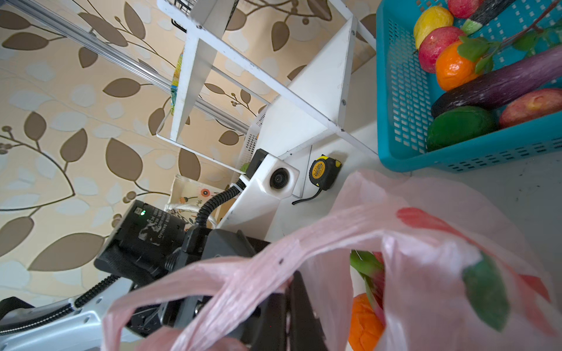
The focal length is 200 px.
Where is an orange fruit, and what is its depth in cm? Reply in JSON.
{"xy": [455, 67], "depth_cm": 25.3}
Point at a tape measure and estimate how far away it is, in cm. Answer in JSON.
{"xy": [326, 166], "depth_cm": 44.0}
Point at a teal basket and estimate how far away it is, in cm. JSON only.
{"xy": [408, 90], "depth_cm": 29.6}
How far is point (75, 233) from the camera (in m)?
0.59
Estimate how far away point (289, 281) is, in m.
0.08
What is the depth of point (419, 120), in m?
0.28
